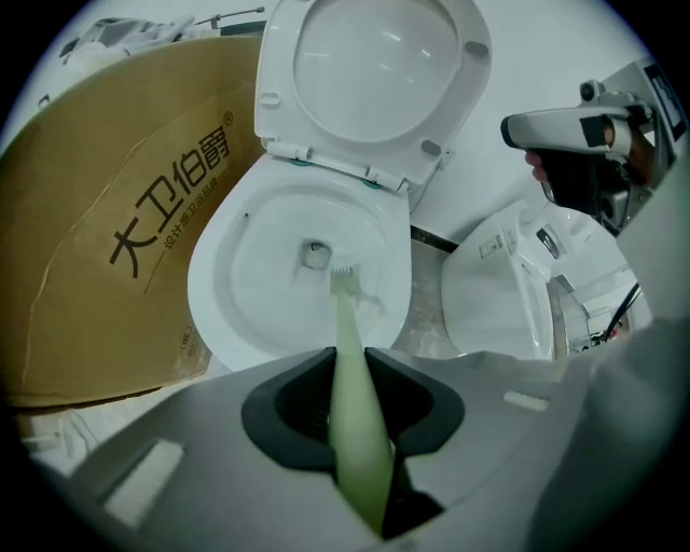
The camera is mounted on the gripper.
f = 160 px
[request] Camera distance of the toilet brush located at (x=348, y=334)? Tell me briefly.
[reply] Looks like 11.2 centimeters.
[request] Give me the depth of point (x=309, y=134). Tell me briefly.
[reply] Roughly 24.8 centimeters.
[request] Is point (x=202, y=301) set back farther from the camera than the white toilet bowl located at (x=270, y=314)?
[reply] No
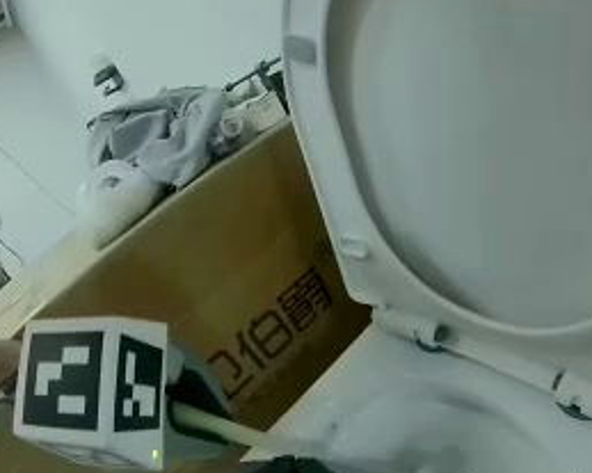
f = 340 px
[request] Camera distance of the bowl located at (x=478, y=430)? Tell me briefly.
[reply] Looks like 32.4 centimeters.
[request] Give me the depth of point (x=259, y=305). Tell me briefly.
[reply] Roughly 45.5 centimeters.
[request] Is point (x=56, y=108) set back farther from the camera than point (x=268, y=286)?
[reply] Yes
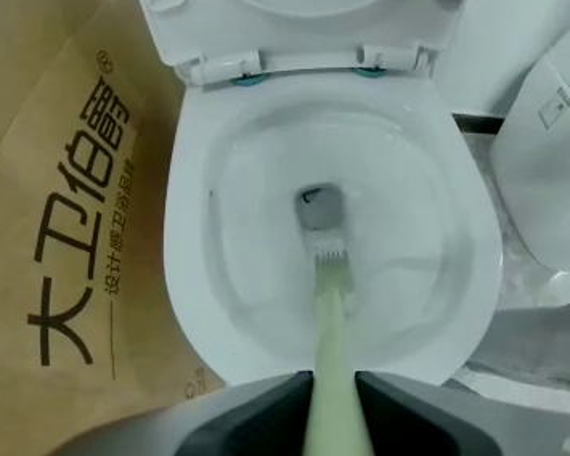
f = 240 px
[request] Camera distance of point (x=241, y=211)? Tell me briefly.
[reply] Looks like 34.1 centimeters.
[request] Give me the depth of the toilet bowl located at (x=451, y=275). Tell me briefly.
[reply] Roughly 22.2 centimeters.
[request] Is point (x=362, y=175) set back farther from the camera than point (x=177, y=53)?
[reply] Yes
